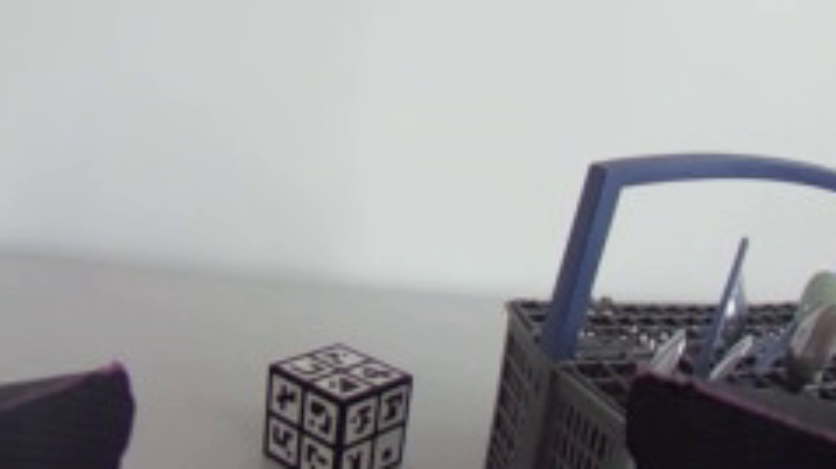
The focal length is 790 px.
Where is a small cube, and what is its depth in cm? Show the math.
Position in the image: (337, 393)
Endpoints: (267, 409), (402, 427)
Span in the image = √((402 - 267)² + (427 - 409)²) = 136 px
Actual span ≈ 7.9 cm
Distance from the camera = focal length × actual span / span in the image = 790 × 7.9 / 136 = 45.9 cm
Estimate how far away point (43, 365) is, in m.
0.528
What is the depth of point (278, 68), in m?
0.773
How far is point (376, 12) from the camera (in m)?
0.768
